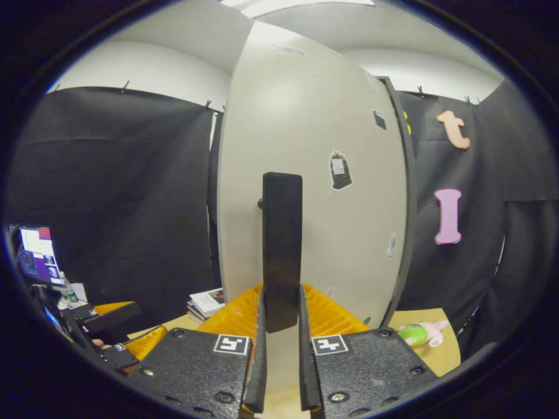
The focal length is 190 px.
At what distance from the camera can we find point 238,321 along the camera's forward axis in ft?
0.268

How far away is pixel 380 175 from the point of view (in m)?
0.255

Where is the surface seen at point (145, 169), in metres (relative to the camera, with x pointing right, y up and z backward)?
(-0.727, 0.253, -0.802)

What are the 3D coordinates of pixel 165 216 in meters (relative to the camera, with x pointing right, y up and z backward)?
(-0.644, -0.043, -0.919)

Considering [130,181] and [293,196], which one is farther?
[130,181]

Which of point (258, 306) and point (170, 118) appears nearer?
point (258, 306)

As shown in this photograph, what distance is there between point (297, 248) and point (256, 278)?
50mm

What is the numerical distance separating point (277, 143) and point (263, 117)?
0.103ft

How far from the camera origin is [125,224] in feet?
2.441

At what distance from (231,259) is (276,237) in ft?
0.140

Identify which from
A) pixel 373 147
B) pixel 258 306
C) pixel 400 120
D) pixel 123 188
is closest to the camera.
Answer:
pixel 258 306

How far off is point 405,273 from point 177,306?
3.805 ft

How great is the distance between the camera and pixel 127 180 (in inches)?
28.59

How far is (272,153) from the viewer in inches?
6.01

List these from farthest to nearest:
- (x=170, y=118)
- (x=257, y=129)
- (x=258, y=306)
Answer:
(x=170, y=118)
(x=257, y=129)
(x=258, y=306)

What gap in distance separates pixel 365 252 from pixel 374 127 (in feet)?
0.749

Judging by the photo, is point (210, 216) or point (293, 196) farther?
point (210, 216)

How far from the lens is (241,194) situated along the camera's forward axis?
0.136m

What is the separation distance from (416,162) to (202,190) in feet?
3.917

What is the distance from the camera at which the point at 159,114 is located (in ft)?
2.571

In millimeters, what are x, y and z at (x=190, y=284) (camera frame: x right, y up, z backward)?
(-543, -513, -954)

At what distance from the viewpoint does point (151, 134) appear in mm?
781

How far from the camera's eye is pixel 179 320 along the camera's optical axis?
512 mm
